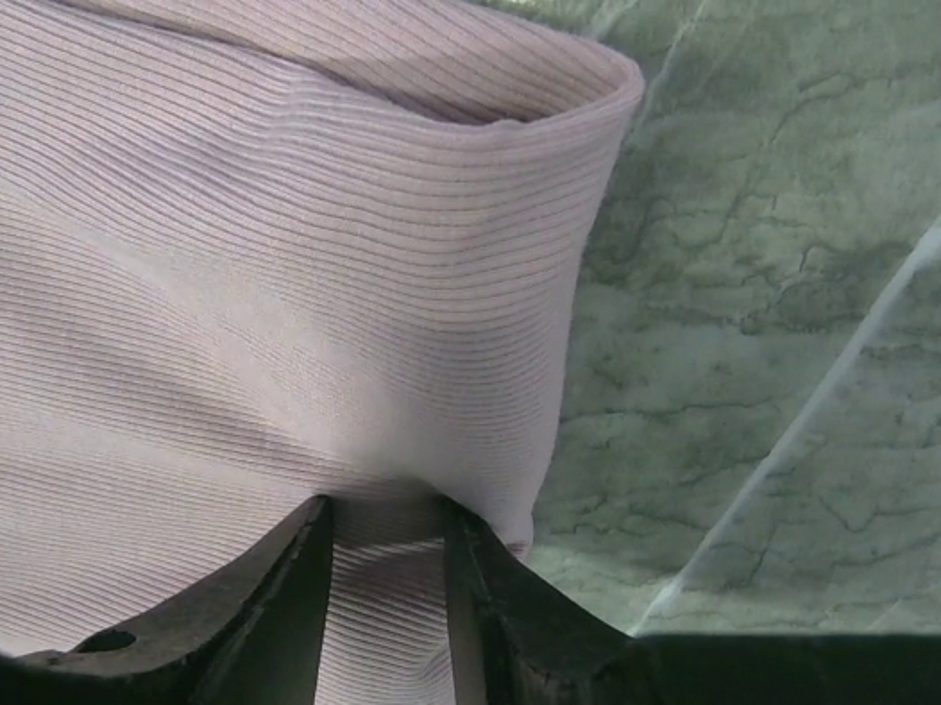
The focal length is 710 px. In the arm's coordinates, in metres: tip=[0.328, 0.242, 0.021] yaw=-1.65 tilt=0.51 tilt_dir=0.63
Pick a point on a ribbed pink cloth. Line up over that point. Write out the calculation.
Ribbed pink cloth: pixel (188, 267)
Where the gripper would land: (386, 513)
Error right in the picture ≈ -0.030 m
Error up in the picture ≈ 0.053 m
Picture right, in the arm's axes = (cos(yaw), sin(yaw)) = (cos(-1.65), sin(-1.65)) = (-0.079, -0.997)
Picture up, in the arm's axes = (-sin(yaw), cos(yaw)) = (0.997, -0.079)
Move = error right × picture right + error up × picture up = -0.030 × (-0.079, -0.997) + 0.053 × (0.997, -0.079) = (0.055, 0.026) m
Target = tip + move = (0.328, 0.242) + (0.055, 0.026) = (0.383, 0.268) m
Length of the move = √(0.055² + 0.026²) = 0.061 m
Lined up already (within 0.02 m)? 0.061 ≥ 0.02, so no
